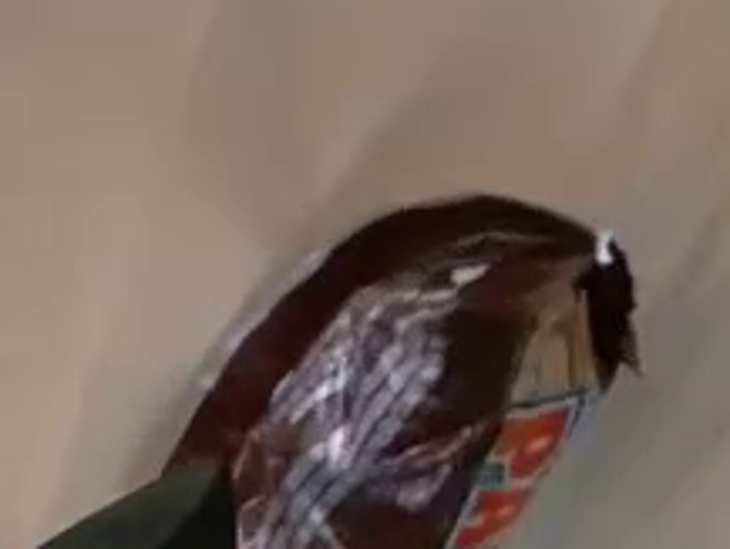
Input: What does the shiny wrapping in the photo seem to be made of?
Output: It seems to be made of thin, glossy plastic.
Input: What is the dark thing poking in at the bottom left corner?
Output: Probably part of the gripper
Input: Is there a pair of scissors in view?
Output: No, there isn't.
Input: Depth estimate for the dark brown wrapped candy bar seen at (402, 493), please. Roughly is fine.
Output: ~116 mm
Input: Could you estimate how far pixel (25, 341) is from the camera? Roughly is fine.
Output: ~145 mm
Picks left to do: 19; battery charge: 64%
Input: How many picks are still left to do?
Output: There are 19 picks left to do.
